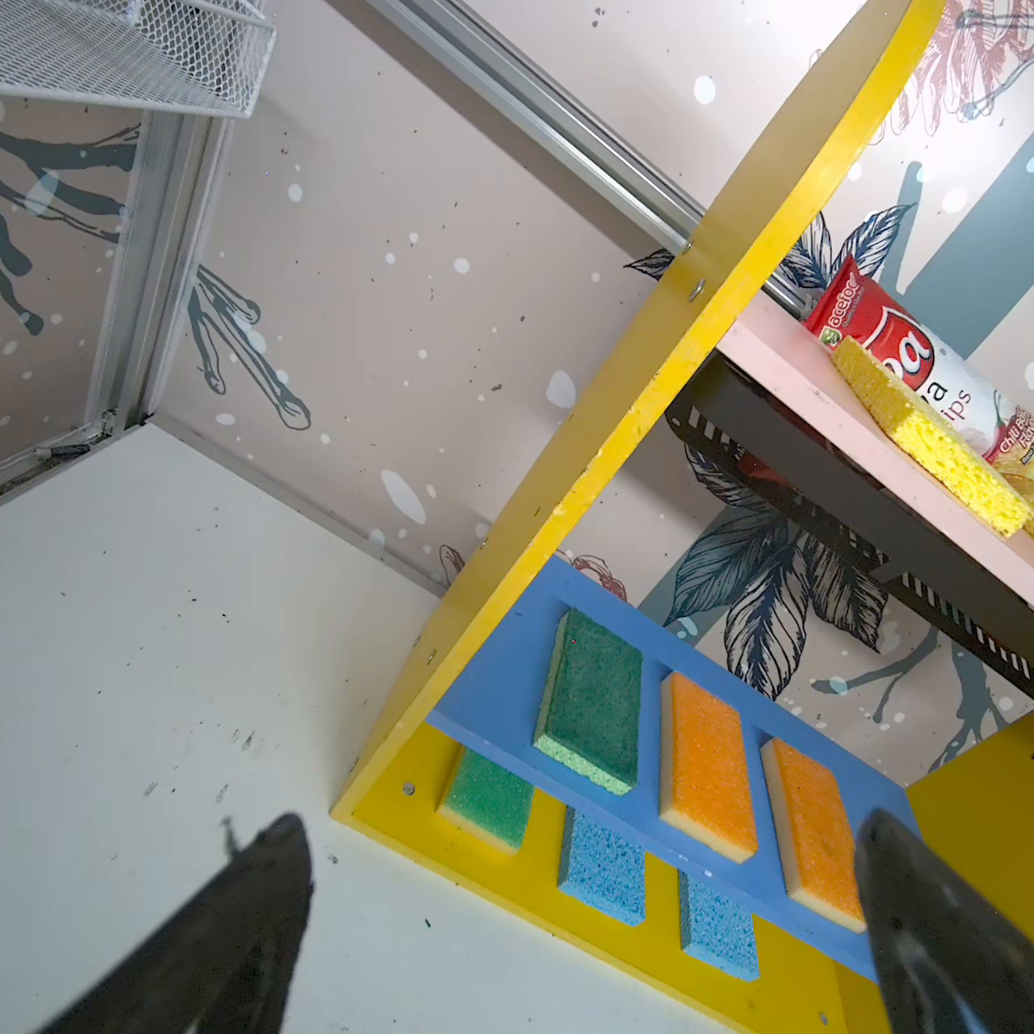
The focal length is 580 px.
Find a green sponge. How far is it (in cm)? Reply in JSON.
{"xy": [592, 691], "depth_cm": 40.9}
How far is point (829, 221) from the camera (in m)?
0.470
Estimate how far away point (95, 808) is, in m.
0.342
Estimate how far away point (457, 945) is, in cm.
40.5
